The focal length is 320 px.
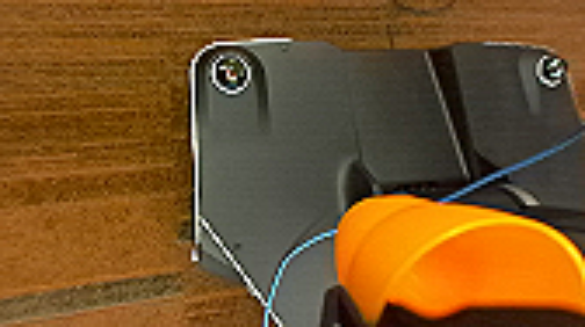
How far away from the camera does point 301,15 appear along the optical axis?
2.078 feet

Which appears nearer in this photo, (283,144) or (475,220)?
(475,220)

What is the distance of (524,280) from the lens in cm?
13.5

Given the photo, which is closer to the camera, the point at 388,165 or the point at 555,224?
the point at 555,224

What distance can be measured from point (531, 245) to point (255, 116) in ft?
1.178

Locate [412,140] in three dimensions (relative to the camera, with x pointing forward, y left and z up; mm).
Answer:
(510, -194, 37)

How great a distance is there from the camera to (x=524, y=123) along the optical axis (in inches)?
20.56

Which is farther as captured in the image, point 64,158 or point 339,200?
point 64,158

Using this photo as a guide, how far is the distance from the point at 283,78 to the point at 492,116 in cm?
34.6

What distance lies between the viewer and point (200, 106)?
1.402ft

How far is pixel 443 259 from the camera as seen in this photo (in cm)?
16.4

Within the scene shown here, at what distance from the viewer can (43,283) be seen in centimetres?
60.5

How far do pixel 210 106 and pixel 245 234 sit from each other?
7.05 inches

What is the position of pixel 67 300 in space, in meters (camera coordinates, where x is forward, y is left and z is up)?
(0.661, 0.470, -0.288)

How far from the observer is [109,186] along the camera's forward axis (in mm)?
568

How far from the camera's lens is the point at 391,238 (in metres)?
0.130

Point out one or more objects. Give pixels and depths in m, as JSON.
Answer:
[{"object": "orange bowl", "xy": [454, 252], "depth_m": 0.161}]

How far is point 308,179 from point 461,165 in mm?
263
